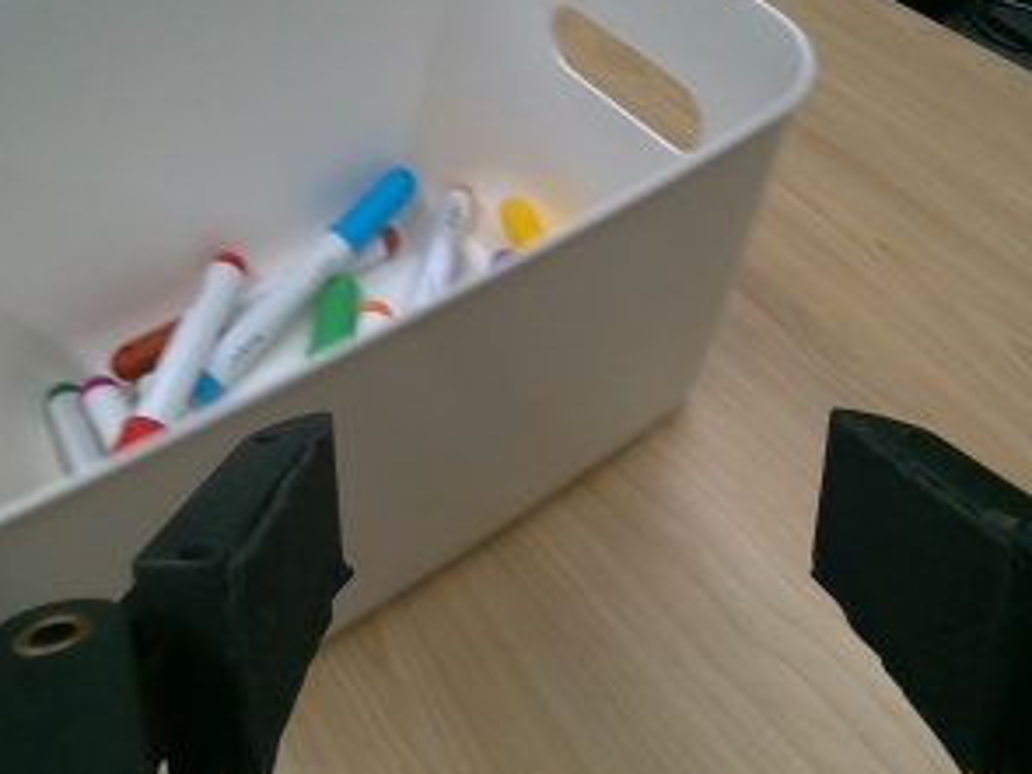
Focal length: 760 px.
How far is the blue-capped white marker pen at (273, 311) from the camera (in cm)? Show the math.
Actual span ≈ 13.7 cm
Edge pixels: (197, 393), (409, 168)
Apparent span = √((409 − 197)² + (393 − 168)²) = 309 px
Depth = focal length × actual span / apparent span = 760 × 13.7 / 309 = 33.7 cm
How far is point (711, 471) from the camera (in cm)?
29.5
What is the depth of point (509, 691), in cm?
25.1
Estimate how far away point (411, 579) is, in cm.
25.5
